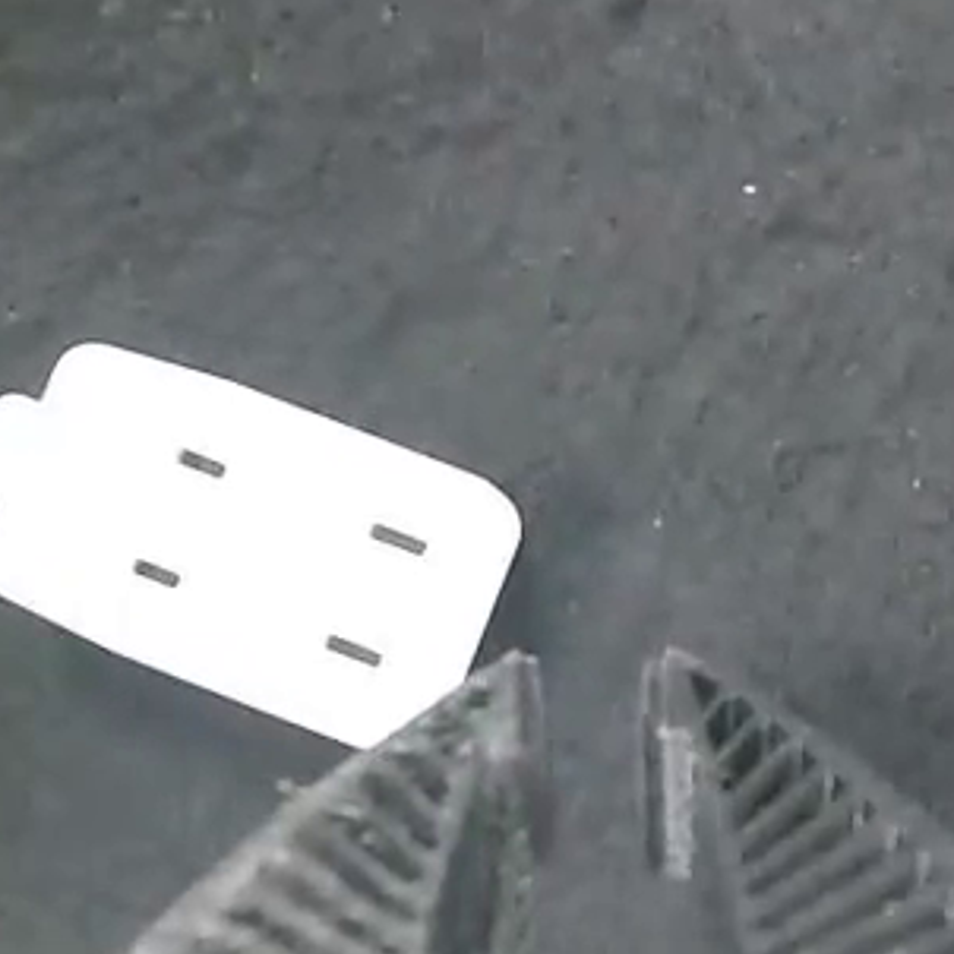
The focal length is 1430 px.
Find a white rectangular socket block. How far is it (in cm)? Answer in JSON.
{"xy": [244, 544], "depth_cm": 14.4}
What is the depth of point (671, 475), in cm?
16.4
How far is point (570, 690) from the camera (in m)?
0.162
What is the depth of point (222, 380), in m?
0.149
